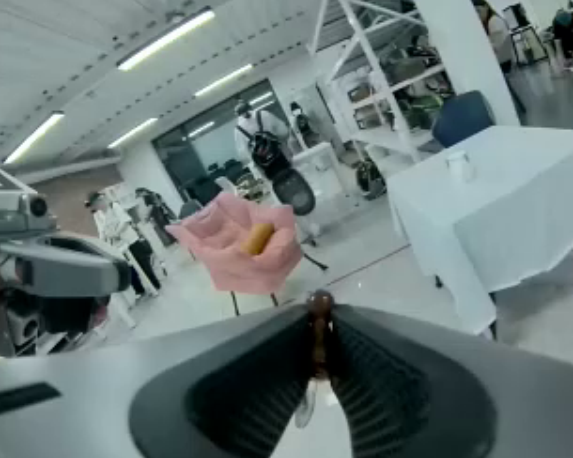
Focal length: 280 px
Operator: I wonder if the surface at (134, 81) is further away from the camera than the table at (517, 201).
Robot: yes
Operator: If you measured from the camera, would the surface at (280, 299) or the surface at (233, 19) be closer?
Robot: the surface at (280, 299)
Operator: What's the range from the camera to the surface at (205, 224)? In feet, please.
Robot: 7.2 ft
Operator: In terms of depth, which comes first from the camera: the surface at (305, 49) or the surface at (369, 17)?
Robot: the surface at (369, 17)
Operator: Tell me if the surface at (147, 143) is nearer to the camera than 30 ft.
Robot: yes
